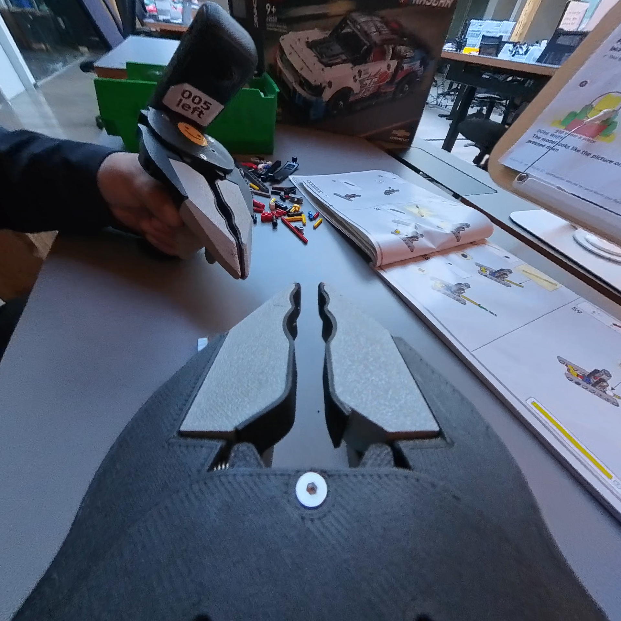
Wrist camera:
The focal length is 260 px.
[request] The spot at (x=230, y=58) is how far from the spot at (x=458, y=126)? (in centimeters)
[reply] 256.8
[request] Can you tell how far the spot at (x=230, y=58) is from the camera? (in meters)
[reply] 0.190
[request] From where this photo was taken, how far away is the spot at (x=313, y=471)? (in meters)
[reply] 0.053
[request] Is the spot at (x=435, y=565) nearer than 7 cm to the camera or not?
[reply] Yes
